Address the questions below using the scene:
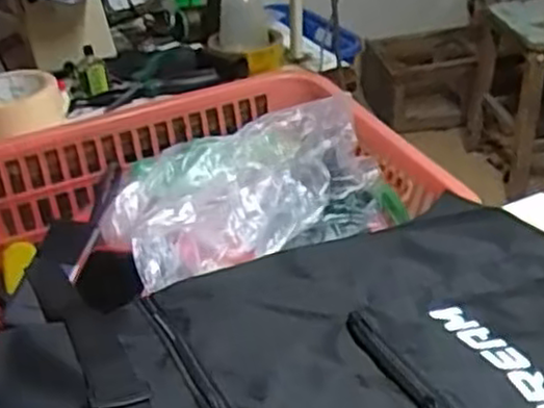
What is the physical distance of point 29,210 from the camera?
0.830 m

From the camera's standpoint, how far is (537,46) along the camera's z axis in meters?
1.710

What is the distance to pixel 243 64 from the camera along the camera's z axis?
904 mm

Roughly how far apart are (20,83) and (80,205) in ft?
0.518

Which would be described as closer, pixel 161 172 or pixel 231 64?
pixel 161 172

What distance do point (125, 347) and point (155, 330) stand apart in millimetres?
26

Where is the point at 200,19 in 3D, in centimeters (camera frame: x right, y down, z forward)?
(-9.7, -24.9, 101.6)

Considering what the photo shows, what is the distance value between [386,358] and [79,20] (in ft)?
1.904

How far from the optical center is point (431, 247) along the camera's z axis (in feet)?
2.003

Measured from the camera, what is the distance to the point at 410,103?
226.0cm

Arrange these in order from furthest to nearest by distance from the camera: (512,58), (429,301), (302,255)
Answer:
(512,58) → (302,255) → (429,301)

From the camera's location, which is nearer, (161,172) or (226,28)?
(161,172)

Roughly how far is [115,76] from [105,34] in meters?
0.079

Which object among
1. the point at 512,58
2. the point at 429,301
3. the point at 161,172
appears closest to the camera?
the point at 429,301

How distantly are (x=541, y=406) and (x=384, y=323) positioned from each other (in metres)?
0.118

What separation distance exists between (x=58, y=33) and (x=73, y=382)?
53.7cm

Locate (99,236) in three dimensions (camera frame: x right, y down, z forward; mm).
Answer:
(-172, 33, 747)

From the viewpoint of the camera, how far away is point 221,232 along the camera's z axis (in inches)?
28.68

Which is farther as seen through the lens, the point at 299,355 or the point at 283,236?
the point at 283,236

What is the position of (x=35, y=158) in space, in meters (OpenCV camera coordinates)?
(-0.257, -0.049, 0.815)

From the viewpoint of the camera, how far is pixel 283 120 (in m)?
0.820

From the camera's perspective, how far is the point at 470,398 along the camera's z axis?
468 mm

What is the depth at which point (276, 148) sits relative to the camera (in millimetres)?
803
